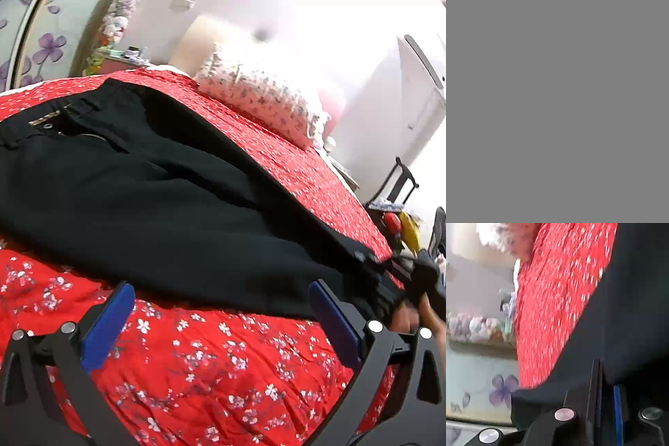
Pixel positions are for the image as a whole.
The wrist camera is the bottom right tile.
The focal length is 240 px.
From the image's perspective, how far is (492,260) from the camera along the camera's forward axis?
1826 millimetres

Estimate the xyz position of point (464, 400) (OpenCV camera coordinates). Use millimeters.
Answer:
(-822, 578, 1964)

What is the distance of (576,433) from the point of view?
0.249 ft

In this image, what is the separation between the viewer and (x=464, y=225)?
1.63 metres

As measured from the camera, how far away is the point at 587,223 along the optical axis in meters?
0.39

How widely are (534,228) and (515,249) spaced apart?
0.14 m

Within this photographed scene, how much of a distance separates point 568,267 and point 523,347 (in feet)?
1.96

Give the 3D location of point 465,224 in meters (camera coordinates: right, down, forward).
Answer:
(-0.732, -0.791, 1.623)

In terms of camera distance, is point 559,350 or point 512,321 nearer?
point 559,350

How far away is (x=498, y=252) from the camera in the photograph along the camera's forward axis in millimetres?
1776

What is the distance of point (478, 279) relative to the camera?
80.55 inches

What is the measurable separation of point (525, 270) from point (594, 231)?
38.08 inches

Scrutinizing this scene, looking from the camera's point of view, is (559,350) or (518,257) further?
(518,257)

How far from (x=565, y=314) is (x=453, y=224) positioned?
169.8cm

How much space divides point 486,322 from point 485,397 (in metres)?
0.68

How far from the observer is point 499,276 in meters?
2.04

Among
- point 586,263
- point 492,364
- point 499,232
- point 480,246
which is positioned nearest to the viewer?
point 586,263

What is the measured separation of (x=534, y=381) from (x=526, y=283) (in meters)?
0.60

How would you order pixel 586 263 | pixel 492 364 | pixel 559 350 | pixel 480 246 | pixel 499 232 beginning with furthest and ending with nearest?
pixel 492 364
pixel 480 246
pixel 499 232
pixel 559 350
pixel 586 263

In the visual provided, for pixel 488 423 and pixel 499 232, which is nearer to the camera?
pixel 499 232

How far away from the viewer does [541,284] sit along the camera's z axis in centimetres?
78.2

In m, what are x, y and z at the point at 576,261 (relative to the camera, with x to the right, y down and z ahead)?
(0.033, -0.132, 0.427)

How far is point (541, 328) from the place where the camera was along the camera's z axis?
693 millimetres
